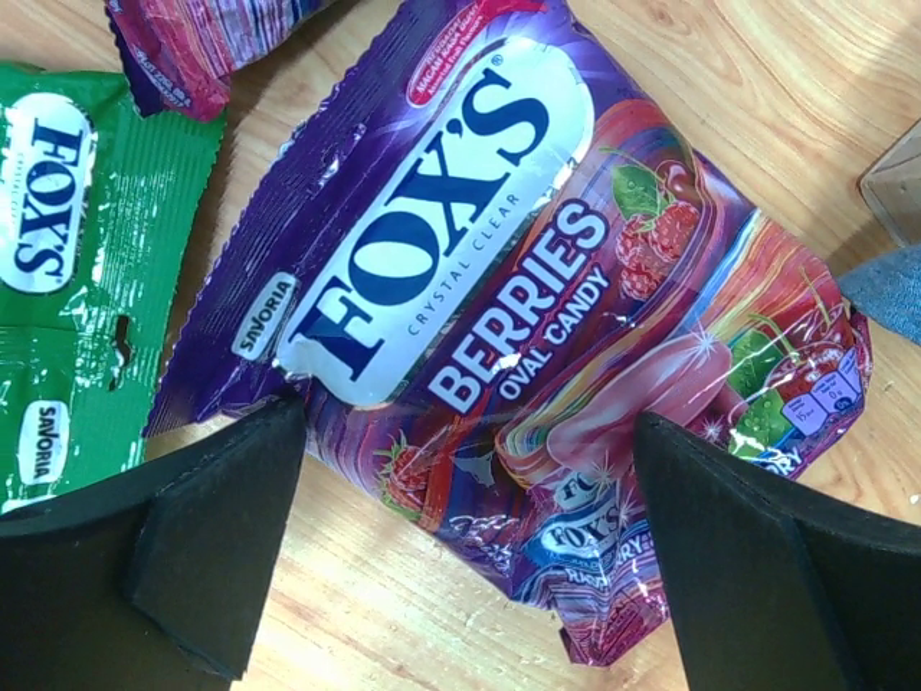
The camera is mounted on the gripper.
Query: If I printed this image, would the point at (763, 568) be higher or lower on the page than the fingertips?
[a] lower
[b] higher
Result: [a]
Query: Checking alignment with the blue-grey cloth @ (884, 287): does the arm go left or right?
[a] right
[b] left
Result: [a]
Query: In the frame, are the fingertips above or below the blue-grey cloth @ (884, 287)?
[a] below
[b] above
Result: [a]
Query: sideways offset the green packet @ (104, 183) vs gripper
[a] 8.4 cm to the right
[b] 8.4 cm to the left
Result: [b]
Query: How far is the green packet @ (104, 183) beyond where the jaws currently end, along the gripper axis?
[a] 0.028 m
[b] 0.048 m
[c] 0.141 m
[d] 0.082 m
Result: [a]
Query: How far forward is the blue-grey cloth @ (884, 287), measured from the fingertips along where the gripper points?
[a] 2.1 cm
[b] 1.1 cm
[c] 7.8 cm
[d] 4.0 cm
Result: [a]
